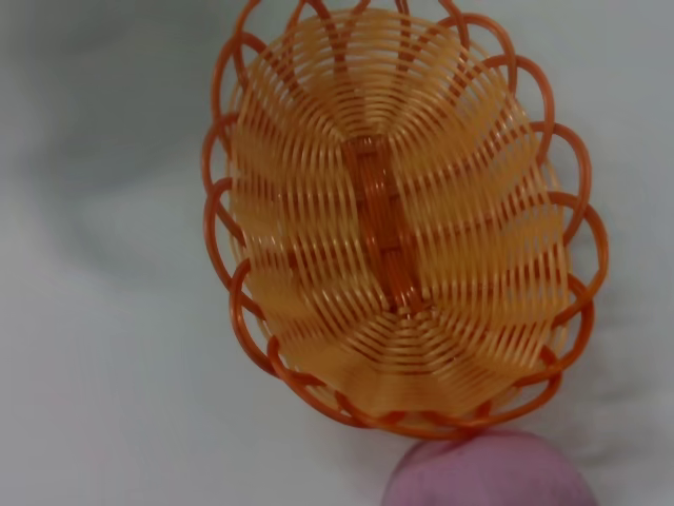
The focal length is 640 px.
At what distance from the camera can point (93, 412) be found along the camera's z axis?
21.7 centimetres

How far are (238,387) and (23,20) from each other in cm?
19.7

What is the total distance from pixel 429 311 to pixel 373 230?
1.46 inches

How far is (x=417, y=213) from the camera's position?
9.42 inches

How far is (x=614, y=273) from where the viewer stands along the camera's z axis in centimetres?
23.7

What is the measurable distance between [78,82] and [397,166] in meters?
0.142

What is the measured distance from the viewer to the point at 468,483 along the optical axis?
16.7 centimetres

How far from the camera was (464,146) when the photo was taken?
0.793 ft

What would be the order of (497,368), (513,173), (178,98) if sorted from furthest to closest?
(178,98) → (513,173) → (497,368)

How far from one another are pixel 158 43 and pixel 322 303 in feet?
0.475

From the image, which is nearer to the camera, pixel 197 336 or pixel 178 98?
pixel 197 336

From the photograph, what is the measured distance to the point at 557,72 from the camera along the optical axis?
275 millimetres

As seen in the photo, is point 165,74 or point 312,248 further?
point 165,74

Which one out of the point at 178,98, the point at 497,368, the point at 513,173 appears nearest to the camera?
the point at 497,368

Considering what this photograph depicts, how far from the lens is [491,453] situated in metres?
0.171

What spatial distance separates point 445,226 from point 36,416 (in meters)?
0.156

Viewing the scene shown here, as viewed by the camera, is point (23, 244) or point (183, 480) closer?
point (183, 480)

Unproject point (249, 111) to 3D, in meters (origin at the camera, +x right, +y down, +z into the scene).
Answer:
(-0.034, -0.052, 0.231)

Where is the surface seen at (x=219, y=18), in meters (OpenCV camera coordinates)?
(-0.056, -0.106, 0.288)

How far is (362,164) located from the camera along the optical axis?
24.7 centimetres

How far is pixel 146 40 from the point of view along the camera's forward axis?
28.3 cm

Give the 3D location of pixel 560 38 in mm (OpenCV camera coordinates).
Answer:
(95, -95, 283)

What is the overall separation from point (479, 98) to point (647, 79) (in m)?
0.087
